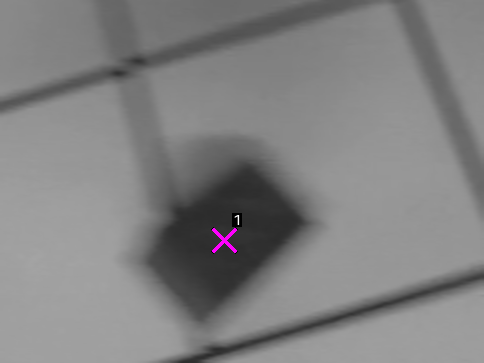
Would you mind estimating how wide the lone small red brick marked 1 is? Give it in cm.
About 3 cm, judging by the image.
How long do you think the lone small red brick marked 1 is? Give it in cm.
It's 5 cm long.
